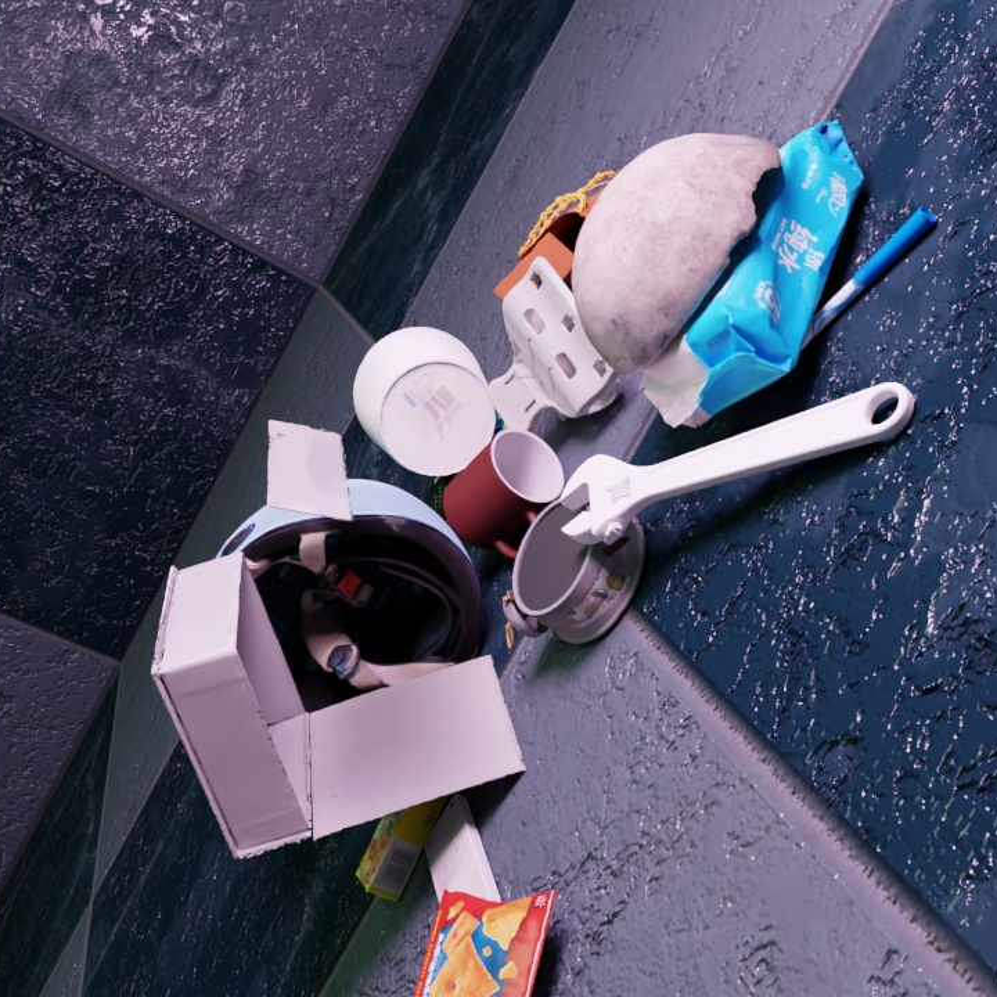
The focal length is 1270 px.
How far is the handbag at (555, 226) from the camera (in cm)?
116.0
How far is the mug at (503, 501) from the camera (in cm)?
108.1
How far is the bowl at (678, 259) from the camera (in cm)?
84.2
